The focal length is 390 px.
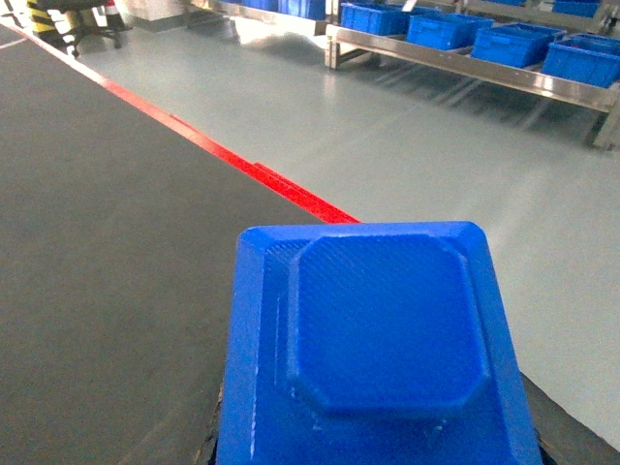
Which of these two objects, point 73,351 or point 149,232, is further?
point 149,232

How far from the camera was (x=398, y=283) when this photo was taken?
6.6cm

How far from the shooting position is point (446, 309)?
0.211 feet

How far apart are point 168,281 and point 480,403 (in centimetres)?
44.4

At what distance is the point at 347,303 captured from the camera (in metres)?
0.064

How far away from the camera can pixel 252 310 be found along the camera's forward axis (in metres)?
0.066

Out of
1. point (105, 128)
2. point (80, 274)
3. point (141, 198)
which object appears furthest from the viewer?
point (105, 128)

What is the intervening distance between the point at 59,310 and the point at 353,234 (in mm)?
464

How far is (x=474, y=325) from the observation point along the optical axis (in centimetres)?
6.3

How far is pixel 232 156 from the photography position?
0.675 metres

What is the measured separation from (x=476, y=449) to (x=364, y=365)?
0.022 m

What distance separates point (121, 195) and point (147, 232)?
11.0 centimetres

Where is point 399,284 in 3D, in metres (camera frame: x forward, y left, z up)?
(0.066, -0.013, -0.007)

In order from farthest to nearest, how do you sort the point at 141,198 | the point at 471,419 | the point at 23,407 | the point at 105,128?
the point at 105,128 > the point at 141,198 > the point at 23,407 > the point at 471,419

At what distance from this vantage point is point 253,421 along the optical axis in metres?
0.060

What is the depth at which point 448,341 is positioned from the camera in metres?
0.062

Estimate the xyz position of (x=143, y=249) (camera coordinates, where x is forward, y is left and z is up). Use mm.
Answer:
(499, 224, -9)

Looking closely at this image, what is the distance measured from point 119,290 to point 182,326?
0.099 metres

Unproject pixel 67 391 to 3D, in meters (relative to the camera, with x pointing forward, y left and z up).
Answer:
(0.354, 0.230, -0.136)

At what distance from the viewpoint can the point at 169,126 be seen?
76.6 centimetres

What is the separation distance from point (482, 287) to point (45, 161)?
79.2 cm

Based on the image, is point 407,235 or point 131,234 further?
point 131,234

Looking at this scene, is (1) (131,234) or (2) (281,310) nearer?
(2) (281,310)
